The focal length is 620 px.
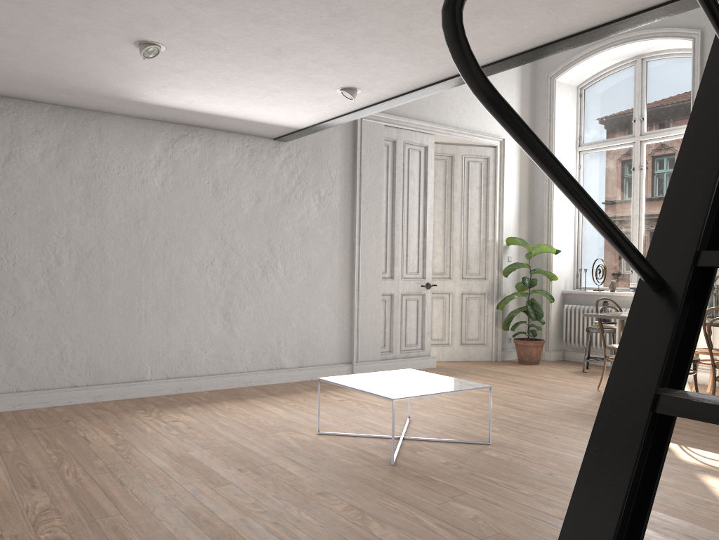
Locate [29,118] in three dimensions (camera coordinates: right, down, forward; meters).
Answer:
(-2.64, -1.25, 4.99)

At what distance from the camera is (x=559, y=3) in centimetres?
302

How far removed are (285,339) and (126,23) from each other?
365 cm

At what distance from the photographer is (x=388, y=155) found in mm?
7155

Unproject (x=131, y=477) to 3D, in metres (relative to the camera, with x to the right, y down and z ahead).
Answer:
(-1.24, 1.10, 3.39)

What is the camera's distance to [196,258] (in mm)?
5811

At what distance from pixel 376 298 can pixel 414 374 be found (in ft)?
8.24

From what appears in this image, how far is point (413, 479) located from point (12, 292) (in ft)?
11.6

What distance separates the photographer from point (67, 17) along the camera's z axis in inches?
130

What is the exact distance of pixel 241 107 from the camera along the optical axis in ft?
16.6

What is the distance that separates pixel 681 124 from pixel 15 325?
24.1 feet

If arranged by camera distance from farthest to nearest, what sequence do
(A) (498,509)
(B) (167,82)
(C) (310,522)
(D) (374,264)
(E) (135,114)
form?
(D) (374,264)
(E) (135,114)
(B) (167,82)
(A) (498,509)
(C) (310,522)

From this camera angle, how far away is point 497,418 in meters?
4.93

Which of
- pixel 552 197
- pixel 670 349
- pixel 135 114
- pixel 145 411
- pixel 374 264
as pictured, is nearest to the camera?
pixel 670 349

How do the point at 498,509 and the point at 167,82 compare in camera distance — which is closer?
the point at 498,509

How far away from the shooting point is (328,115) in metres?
5.28

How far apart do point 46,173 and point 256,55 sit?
233 cm

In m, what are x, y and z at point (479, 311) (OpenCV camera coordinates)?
(1.57, 0.47, 8.16)

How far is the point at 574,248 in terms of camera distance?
28.1 feet

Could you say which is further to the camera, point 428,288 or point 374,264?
point 428,288

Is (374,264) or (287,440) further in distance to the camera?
(374,264)

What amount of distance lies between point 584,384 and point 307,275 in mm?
3115

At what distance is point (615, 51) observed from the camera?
7701mm
